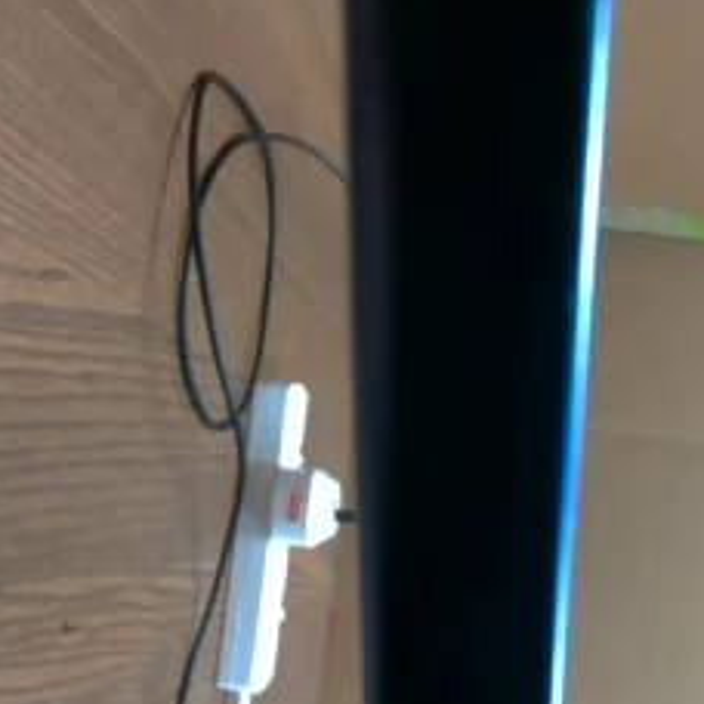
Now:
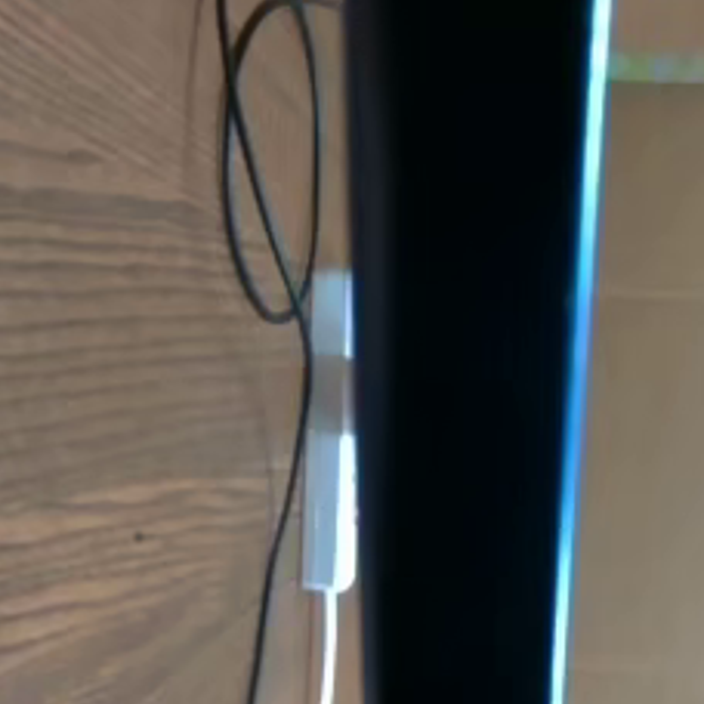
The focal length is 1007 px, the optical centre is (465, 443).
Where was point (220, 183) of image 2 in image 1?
[176, 300]
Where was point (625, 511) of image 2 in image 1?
hidden
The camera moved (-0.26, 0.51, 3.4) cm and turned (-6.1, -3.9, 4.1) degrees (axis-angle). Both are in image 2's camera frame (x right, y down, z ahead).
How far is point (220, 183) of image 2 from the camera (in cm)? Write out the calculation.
Same point in image 1: (176, 300)
Lens distortion: small
With the camera's turn undone = (176, 300) rotated by (6.1, 3.9, -4.1) degrees = (231, 211)
Disparity in y = 211 - 183 = 28 px
Pixels from centre = 211 - 443 = -232 px
Depth = (focal length × move down - pixels from centre × move ahead) / disparity = (1007 × 0.51 - (-232) × 3.4) / 28 = (513.57 - (-788.8)) / 28 = 1302.37 / 28 = 46.5 cm
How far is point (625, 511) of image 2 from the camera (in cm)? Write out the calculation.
Same point in image 1: hidden, so can't triangulate
Depth ≈ 102.0 cm
